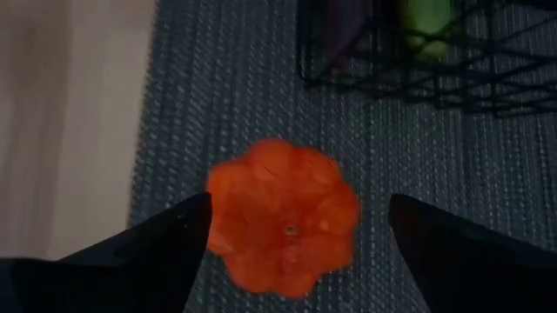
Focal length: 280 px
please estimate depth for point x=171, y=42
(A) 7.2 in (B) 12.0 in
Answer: A
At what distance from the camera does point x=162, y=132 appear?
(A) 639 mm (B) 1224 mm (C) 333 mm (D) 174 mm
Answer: D
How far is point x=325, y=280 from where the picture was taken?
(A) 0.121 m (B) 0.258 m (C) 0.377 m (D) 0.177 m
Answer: D
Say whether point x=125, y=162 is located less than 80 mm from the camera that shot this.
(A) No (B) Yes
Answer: A
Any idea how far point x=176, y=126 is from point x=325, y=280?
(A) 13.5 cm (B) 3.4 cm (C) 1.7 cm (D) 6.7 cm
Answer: A
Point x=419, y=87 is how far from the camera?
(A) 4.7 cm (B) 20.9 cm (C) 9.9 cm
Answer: B
